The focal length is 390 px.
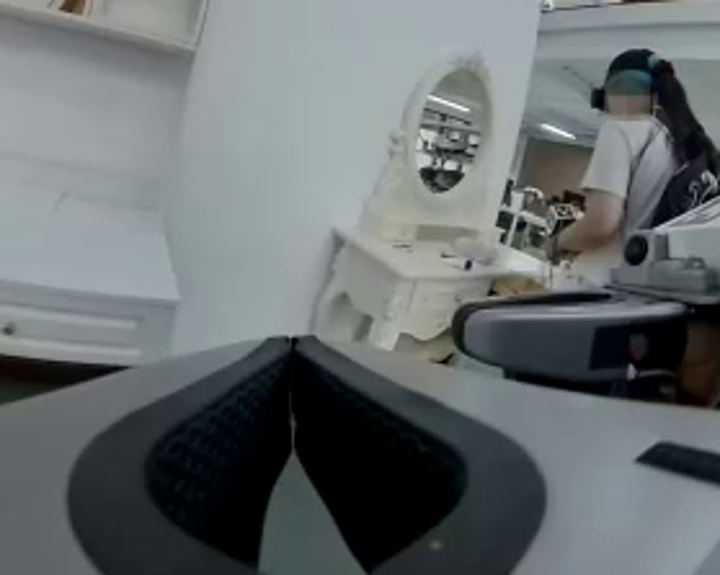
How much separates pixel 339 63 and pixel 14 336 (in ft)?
4.240

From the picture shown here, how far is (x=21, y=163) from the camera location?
33.96 inches

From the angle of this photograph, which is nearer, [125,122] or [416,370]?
[416,370]

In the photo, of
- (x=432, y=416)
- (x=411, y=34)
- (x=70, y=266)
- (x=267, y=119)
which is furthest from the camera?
(x=411, y=34)

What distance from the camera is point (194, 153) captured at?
111.1cm

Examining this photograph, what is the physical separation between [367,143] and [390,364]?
1.516 metres

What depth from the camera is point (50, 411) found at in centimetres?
6.5

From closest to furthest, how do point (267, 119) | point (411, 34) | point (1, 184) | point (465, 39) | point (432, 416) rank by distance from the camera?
point (432, 416)
point (1, 184)
point (267, 119)
point (411, 34)
point (465, 39)

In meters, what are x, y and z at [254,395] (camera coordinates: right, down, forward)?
(-0.024, 0.027, 0.095)

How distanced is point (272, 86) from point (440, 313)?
0.986 meters

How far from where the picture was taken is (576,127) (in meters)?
5.073

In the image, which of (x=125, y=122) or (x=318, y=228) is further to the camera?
(x=318, y=228)

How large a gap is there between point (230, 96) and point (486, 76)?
4.007 feet

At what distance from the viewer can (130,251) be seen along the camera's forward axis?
32.23 inches

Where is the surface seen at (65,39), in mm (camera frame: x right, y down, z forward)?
(-857, -667, 765)

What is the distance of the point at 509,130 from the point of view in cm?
197.1

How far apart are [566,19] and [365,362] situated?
4750 mm

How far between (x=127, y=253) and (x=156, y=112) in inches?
20.54

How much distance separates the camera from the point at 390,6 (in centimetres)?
126.2

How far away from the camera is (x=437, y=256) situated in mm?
1521

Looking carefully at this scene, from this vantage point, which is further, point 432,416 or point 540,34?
point 540,34

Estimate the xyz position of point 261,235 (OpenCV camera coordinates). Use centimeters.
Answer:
(-35.8, -18.0, 141.0)

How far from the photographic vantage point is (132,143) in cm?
101.9
